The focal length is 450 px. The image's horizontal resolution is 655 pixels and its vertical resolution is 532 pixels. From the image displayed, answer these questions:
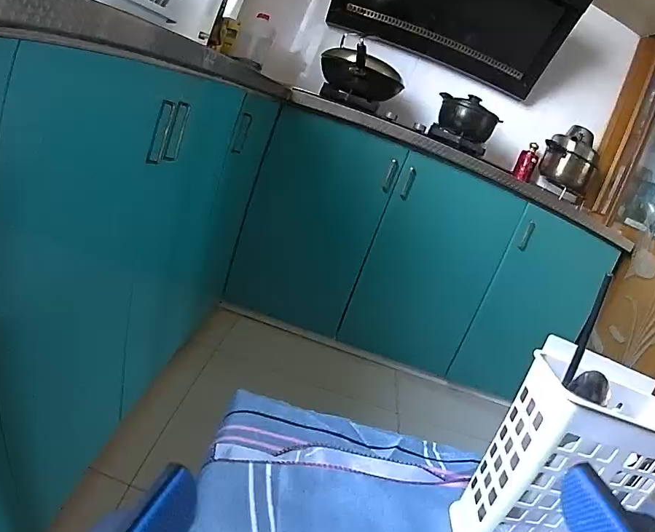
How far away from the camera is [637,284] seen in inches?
49.36

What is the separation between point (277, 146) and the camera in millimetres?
1387

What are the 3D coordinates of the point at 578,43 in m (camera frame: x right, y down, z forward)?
(1.065, -1.054, 1.609)

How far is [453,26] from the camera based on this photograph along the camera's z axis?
61.23 inches

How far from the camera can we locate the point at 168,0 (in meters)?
0.618

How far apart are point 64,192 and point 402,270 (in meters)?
1.157

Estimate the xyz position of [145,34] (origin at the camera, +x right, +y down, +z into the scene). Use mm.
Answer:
(-223, -285, 460)

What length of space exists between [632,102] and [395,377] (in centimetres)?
159.6

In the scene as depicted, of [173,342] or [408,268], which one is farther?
[408,268]

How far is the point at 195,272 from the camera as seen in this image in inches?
43.94

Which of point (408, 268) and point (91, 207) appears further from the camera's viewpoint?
point (408, 268)

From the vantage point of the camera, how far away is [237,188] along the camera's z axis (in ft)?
4.087

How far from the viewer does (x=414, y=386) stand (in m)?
1.506

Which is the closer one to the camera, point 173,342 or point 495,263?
point 173,342

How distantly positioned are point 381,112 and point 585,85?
36.75 inches

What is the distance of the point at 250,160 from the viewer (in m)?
1.273

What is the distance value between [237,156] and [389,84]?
66.8 cm

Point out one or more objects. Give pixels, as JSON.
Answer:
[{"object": "white perforated utensil holder", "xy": [565, 458]}]
